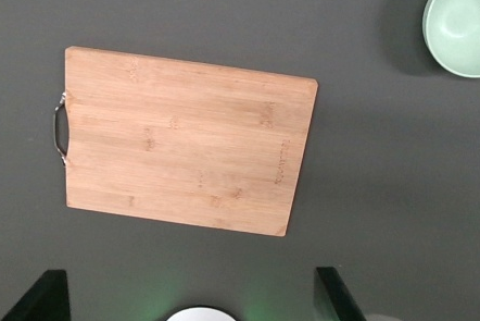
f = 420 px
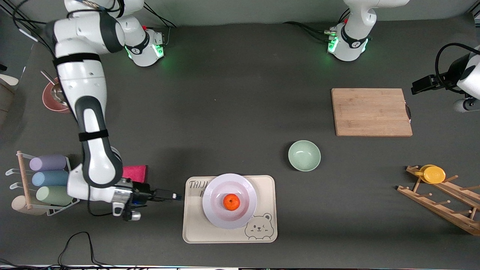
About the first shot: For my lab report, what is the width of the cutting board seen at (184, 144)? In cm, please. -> roughly 33 cm
